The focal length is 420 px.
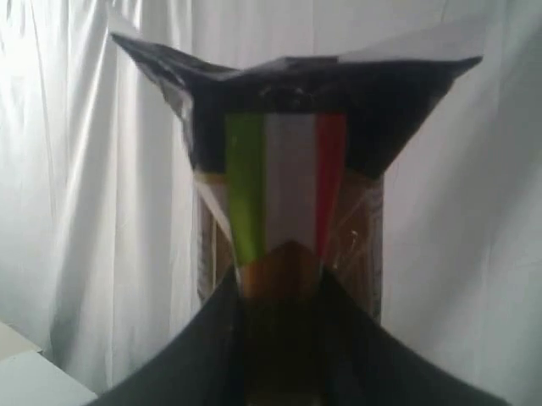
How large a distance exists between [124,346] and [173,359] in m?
1.03

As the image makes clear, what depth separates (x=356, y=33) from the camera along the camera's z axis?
2.084 ft

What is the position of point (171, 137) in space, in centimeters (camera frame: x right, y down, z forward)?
(-20.1, -9.9, 85.3)

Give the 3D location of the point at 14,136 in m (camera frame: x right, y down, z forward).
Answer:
(-0.762, -0.146, 1.258)

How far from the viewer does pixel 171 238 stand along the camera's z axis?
876mm

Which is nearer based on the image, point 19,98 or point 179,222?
point 179,222

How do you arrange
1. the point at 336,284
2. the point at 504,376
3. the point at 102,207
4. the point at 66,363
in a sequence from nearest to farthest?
the point at 336,284
the point at 504,376
the point at 102,207
the point at 66,363

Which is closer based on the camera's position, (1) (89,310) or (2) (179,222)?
(2) (179,222)

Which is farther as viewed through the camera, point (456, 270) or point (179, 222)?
point (179, 222)

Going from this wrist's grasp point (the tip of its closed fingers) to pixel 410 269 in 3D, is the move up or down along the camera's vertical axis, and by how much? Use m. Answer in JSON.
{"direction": "down", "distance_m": 0.084}

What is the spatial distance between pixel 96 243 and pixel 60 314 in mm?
282

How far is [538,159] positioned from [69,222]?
104.9 centimetres

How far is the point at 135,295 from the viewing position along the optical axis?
95.6 cm

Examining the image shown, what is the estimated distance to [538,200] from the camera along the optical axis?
494 mm

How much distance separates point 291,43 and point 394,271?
0.40m

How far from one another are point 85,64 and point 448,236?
35.21 inches

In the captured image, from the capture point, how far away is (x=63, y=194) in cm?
111.3

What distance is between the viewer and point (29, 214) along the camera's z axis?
48.45 inches

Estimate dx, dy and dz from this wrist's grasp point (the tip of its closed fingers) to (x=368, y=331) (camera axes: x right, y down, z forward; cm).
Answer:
(1.7, -0.6, -4.0)

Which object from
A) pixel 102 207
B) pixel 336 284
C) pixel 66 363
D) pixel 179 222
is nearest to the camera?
pixel 336 284

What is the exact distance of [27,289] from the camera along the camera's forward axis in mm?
1261

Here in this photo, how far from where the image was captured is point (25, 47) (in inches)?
46.47

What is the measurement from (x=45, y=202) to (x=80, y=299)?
29.0 centimetres

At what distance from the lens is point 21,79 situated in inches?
47.62

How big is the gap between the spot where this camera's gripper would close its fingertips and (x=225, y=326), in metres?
0.03

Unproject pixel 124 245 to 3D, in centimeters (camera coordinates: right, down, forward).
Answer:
(-33.9, 14.0, 97.2)

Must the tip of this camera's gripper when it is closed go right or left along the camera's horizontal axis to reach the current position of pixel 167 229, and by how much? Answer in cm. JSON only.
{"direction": "left", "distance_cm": 21.9}
